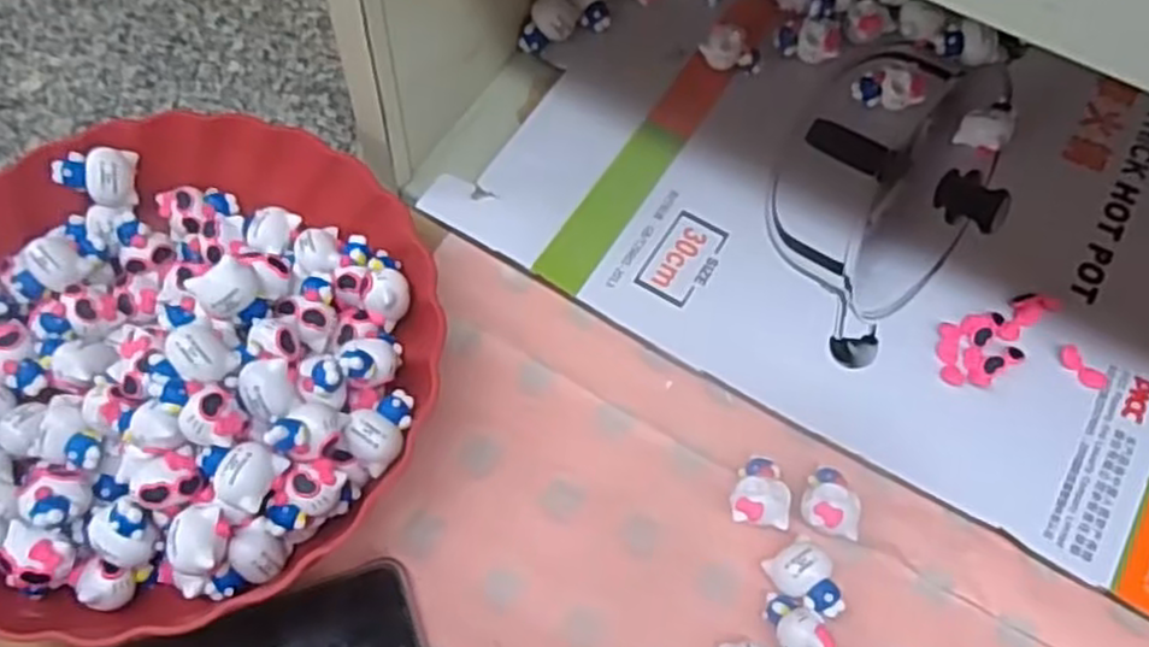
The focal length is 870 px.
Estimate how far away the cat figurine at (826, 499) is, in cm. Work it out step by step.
Edges: (830, 467), (830, 537)
Actual size ≈ 3.1 cm
Apparent size = 537 - 467 = 70 px
Distance = focal length * actual size / apparent size = 870 * 3.1 / 70 = 38.5 cm
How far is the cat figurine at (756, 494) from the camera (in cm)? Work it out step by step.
Edges: (760, 456), (760, 528)
Actual size ≈ 3.2 cm
Apparent size = 528 - 456 = 72 px
Distance = focal length * actual size / apparent size = 870 * 3.2 / 72 = 38.7 cm
